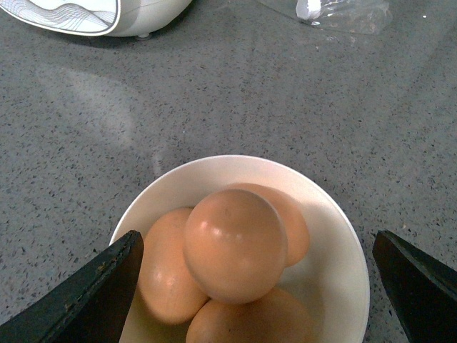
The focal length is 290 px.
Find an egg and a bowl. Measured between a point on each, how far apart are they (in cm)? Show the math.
Egg: pixel (172, 296), depth ≈ 12.3 cm
Bowl: pixel (329, 281), depth ≈ 14.0 cm
Offset across the image ≈ 7.5 cm
Depth offset = 14.0 - 12.3 = 1.7 cm
Total distance = sqrt(offset across the image^2 + depth offset^2) = sqrt(7.5^2 + 1.7^2) = 7.7 cm
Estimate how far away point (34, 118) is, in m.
0.235
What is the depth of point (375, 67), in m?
0.294
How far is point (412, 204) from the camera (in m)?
0.200
